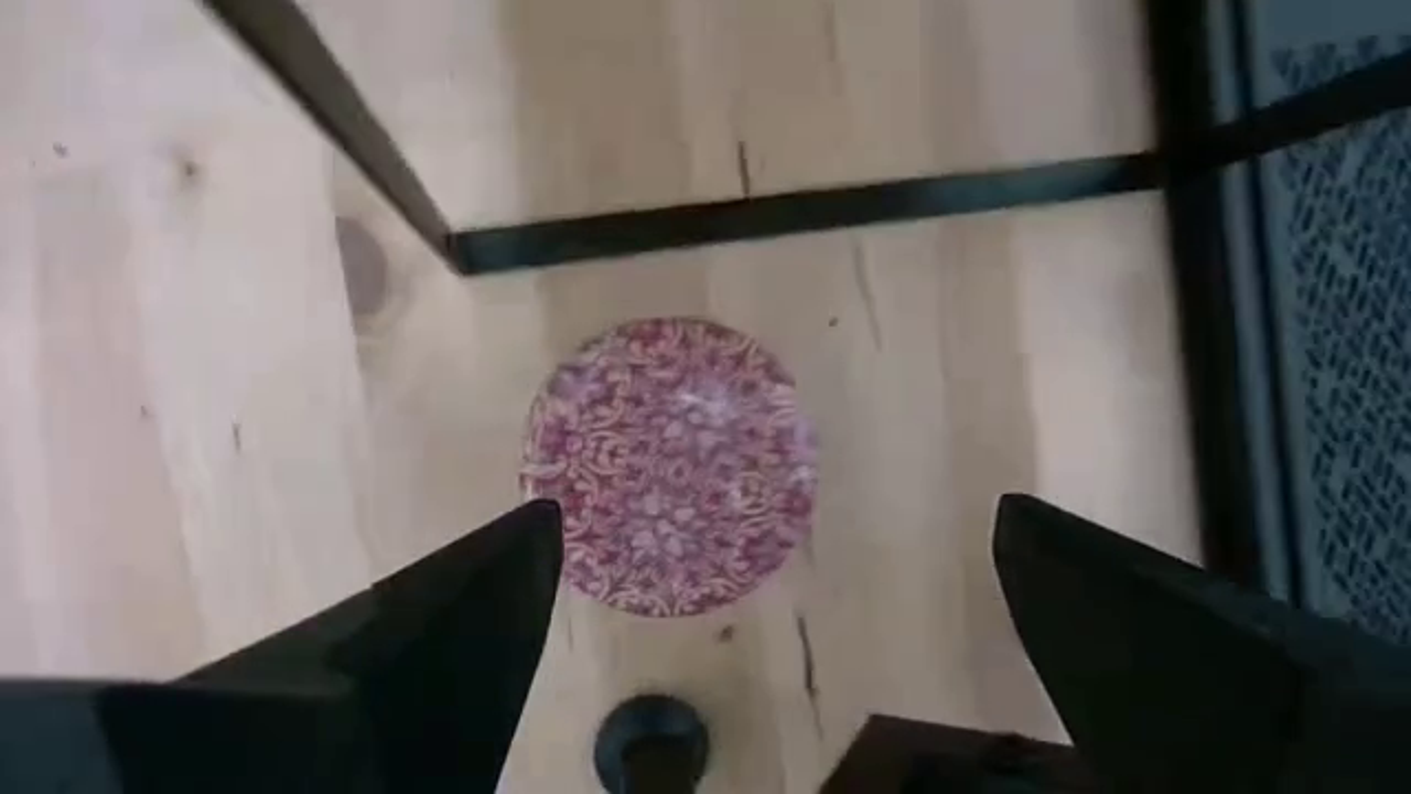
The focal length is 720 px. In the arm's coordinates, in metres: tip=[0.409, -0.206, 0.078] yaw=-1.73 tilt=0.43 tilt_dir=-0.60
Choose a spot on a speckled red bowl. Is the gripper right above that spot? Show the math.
Speckled red bowl: at (669, 444)
Where the gripper would land: (731, 499)
Offset right in the image ≈ -0.013 m
Offset up in the image ≈ 0.011 m
Image right, in the arm's axes = (cos(yaw), sin(yaw)) = (cos(-1.73), sin(-1.73)) = (-0.159, -0.987)
Image up, in the arm's axes = (-sin(yaw), cos(yaw)) = (0.987, -0.159)
Move = offset right × image right + offset up × image up = -0.013 × (-0.159, -0.987) + 0.011 × (0.987, -0.159) = (0.013, 0.011) m
Goal = tip + move = (0.409, -0.206) + (0.013, 0.011) = (0.422, -0.195) m
Distance to move = √(0.013² + 0.011²) = 0.017 m
Lined up (within 0.02 m)? 0.017 < 0.02, so yes
